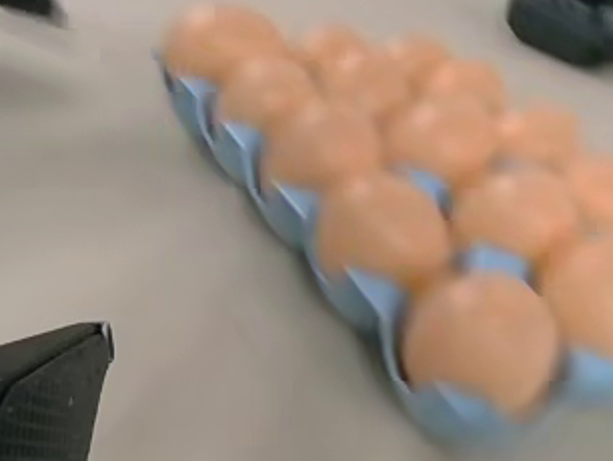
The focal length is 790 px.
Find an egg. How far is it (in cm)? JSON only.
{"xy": [479, 335], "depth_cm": 20.2}
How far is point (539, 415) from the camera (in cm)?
21.1
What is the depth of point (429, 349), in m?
0.205
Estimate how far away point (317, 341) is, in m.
0.269
